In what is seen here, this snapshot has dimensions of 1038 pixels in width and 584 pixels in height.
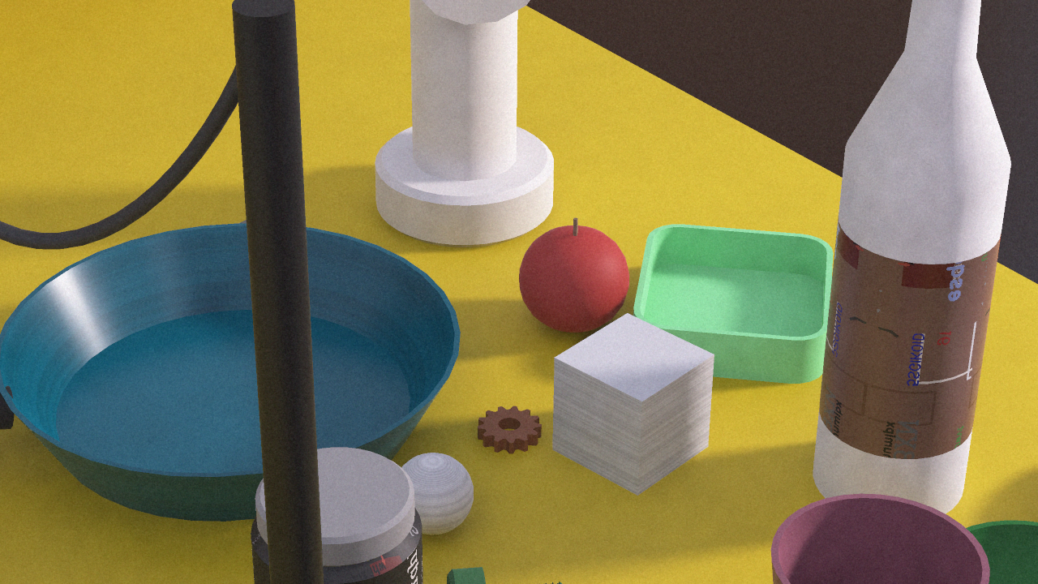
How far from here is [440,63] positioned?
1.249 m

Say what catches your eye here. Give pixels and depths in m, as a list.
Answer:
- ball [439,491]: 1.030 m
- jar [357,521]: 0.873 m

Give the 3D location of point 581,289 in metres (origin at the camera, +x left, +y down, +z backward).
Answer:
(-0.034, -0.001, -1.175)

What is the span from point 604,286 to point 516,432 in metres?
0.110

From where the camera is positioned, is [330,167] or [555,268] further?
[330,167]

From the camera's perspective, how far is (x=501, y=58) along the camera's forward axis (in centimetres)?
125.5

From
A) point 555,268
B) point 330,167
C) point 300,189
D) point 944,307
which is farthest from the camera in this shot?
point 330,167

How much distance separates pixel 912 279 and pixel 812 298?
9.76 inches

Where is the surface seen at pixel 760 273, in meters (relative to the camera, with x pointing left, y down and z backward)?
(-0.141, -0.011, -1.260)

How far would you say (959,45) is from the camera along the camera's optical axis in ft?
3.126

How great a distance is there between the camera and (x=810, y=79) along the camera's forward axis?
337.3 centimetres

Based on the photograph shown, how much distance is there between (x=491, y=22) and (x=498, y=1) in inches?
0.96

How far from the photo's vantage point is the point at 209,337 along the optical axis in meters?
1.196

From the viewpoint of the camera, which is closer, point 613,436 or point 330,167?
point 613,436

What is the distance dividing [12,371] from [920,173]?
47.2 centimetres

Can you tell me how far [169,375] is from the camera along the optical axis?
116.3cm

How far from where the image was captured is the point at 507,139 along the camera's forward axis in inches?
50.65

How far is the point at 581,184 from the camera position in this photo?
1356mm
